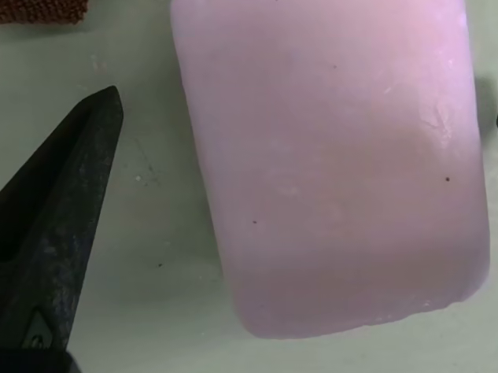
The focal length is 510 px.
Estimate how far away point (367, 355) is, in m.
0.142
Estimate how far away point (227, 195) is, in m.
0.105
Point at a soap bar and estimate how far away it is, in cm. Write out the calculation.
Position in the image: (330, 127)
Edge pixels: (198, 158), (476, 104)
Apparent size = sqrt((476 - 198)^2 + (158 - 104)^2) = 283 px
Real size: about 5.9 cm
Depth = focal length * real size / apparent size = 510 * 5.9 / 283 = 10.6 cm
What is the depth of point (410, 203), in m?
0.107
